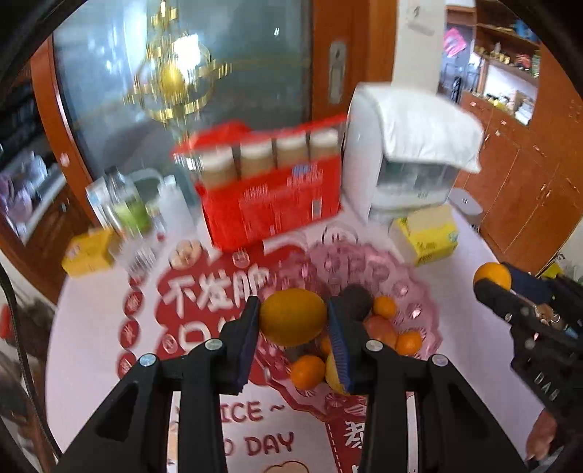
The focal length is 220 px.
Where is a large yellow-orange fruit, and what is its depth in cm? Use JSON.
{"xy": [292, 316], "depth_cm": 10.1}
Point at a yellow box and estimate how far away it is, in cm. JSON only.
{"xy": [423, 237], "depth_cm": 37.9}
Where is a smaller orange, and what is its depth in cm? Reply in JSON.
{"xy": [308, 372], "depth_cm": 22.3}
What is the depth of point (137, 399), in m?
0.044
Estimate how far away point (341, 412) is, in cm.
20.1
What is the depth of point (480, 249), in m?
0.421
